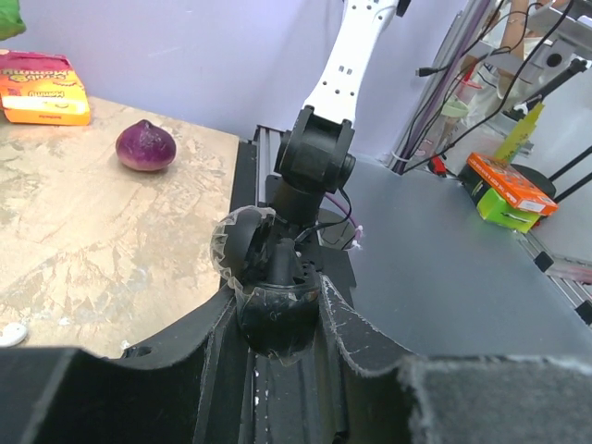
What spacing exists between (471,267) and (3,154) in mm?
657

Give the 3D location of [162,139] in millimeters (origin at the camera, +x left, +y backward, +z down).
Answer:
(186, -478, -114)

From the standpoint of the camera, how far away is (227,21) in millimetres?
601

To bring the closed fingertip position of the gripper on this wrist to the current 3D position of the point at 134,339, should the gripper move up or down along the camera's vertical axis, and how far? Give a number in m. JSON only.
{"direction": "down", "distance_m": 0.073}

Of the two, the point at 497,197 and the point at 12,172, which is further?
the point at 497,197

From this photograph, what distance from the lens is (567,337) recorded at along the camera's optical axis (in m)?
0.502

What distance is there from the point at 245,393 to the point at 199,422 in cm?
25.7

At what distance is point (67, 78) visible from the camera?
541mm

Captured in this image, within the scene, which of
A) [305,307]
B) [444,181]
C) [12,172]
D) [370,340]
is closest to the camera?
[370,340]

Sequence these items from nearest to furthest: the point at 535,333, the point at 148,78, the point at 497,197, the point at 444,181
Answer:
the point at 535,333, the point at 148,78, the point at 497,197, the point at 444,181

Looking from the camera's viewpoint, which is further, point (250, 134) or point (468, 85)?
point (468, 85)

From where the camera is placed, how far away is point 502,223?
717 mm

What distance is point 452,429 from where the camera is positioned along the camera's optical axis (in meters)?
0.029

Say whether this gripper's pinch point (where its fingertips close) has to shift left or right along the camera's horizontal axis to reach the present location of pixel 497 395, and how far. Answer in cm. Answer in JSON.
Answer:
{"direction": "right", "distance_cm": 2.5}

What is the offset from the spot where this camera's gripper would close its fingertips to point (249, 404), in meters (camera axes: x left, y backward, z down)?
(0.035, -0.144, 0.122)

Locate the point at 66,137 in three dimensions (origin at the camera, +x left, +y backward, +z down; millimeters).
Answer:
(328, -496, -122)

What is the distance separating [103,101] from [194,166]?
0.737 feet

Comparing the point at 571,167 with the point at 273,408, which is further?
the point at 571,167

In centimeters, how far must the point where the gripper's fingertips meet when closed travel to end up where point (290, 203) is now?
31.3

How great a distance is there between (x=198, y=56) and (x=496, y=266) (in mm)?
623

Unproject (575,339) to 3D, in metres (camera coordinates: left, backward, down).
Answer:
(-0.388, -0.505, 0.163)

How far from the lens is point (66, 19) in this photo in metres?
0.577

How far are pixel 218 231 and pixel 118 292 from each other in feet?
0.896

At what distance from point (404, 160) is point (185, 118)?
451 millimetres

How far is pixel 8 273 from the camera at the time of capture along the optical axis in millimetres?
313

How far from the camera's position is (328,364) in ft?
0.216

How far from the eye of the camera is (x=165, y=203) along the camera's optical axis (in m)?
0.456
